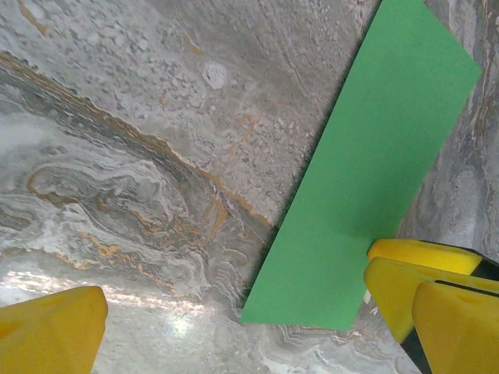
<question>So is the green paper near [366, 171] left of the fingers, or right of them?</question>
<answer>Right</answer>
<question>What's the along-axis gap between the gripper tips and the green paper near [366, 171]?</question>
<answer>~10.1 cm</answer>
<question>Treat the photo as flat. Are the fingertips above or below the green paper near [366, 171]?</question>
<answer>Below</answer>
